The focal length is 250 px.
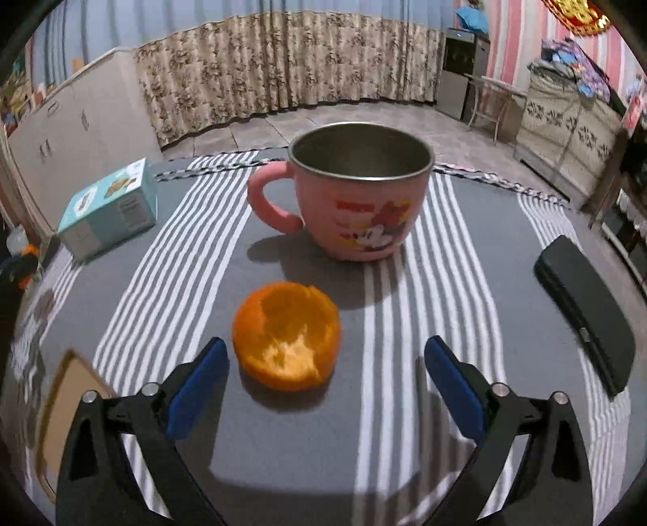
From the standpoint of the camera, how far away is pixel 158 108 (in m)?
1.28

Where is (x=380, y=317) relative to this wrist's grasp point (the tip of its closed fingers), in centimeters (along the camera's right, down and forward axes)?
(3.0, -0.8, 0.5)

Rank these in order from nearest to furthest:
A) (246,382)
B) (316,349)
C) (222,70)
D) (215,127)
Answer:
(316,349) → (246,382) → (222,70) → (215,127)

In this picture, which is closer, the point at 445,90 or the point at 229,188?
the point at 229,188

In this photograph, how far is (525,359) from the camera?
0.356 ft

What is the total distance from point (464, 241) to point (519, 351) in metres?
0.09

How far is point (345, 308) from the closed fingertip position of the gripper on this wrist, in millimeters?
19

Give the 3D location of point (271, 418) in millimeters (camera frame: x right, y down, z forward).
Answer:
(-25, 71, 100)

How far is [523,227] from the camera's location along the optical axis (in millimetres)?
181

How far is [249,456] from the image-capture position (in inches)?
3.40

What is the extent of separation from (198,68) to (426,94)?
2.24 metres

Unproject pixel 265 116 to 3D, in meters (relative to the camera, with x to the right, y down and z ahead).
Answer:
(-0.501, -1.272, 1.805)

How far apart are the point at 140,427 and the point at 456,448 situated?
0.13m

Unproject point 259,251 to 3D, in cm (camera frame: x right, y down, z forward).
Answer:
(-4.4, -1.0, 16.6)

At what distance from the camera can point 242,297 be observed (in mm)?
143

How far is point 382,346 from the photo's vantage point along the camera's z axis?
12.3 centimetres

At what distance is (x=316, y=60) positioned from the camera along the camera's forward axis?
5.147ft

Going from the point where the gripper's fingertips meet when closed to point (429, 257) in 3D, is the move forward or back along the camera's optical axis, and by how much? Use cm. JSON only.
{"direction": "forward", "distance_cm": 3.2}

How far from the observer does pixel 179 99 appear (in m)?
1.35

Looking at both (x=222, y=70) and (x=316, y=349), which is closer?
(x=316, y=349)

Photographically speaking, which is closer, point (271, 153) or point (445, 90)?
point (271, 153)

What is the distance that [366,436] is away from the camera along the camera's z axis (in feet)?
0.31

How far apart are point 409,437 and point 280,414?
0.204 ft

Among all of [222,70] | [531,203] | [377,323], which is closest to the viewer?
[377,323]

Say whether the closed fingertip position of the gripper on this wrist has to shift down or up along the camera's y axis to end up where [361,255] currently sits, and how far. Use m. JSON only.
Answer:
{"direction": "up", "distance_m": 0.042}

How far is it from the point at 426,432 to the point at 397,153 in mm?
155

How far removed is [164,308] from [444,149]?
1712 millimetres
